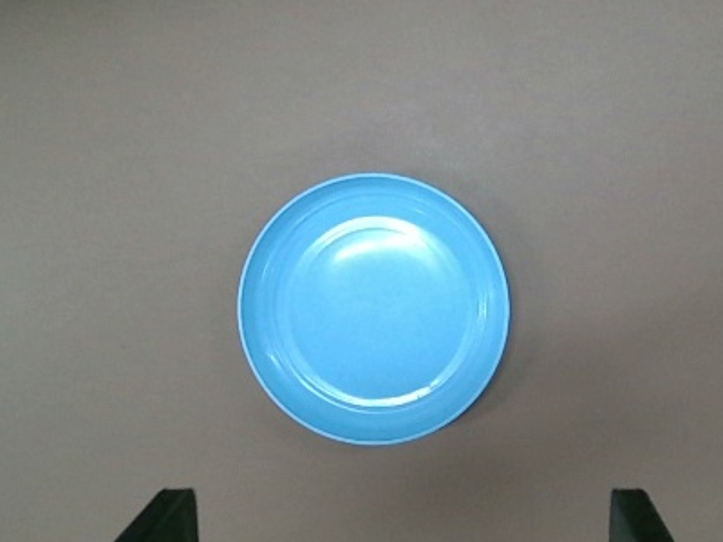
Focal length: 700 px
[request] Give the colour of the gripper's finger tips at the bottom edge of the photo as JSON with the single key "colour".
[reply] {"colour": "black"}
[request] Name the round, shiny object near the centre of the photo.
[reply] A plate
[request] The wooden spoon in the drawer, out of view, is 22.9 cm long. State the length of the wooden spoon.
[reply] 22.9 cm
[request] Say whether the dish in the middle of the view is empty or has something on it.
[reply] Empty
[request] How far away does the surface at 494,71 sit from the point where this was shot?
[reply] 20.1 in
